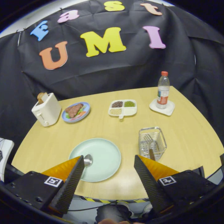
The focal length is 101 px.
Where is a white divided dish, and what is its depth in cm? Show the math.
Position in the image: (123, 108)
Edge pixels: (108, 109), (137, 109)
Size in pixels = 137 - 108 = 29 px
Actual size ≈ 15.8 cm
Depth = focal length · actual size / size in pixels = 101 · 15.8 / 29 = 55.0 cm
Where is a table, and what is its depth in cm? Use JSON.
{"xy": [189, 137], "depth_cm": 31.4}
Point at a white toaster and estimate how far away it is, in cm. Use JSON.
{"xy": [46, 110], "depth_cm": 48.7}
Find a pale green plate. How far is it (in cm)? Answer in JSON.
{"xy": [102, 155], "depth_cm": 33.7}
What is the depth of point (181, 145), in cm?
29.7
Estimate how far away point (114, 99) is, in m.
0.67
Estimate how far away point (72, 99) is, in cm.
82.1
